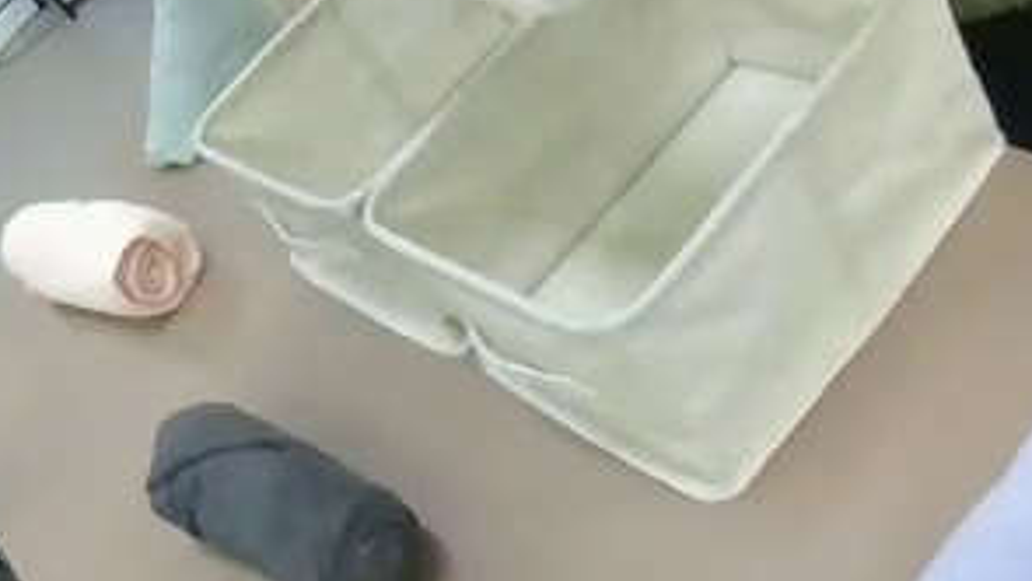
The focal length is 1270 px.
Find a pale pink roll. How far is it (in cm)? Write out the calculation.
Location: (99, 253)
Edge pixels: (89, 309), (111, 200)
Size in pixels = sqrt((111 - 89)^2 + (309 - 200)^2) = 111 px
True size ≈ 9.0 cm
Distance from the camera = focal length * true size / size in pixels = 1270 * 9.0 / 111 = 103.0 cm
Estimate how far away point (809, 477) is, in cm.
60.4
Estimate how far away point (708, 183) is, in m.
0.754
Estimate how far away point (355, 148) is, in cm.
92.9
